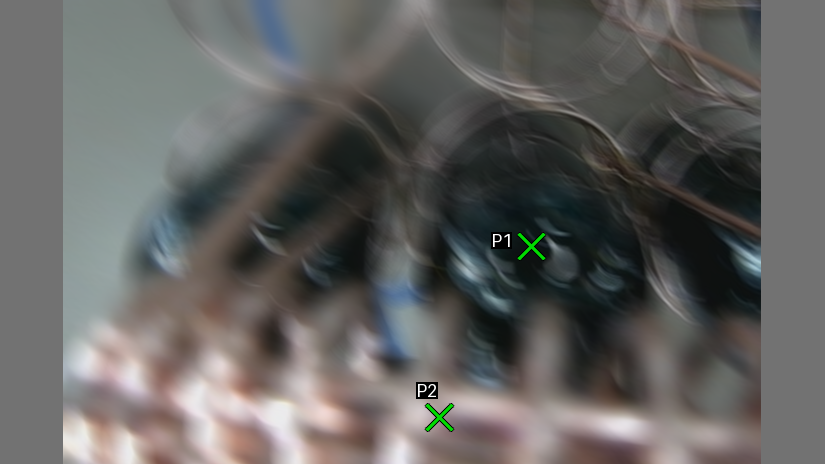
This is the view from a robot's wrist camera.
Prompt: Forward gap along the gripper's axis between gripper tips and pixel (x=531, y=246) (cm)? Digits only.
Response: 2.7

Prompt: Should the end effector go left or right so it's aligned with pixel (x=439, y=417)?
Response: left

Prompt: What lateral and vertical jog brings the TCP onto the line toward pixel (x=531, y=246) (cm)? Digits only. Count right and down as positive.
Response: (+0.5, -2.7)

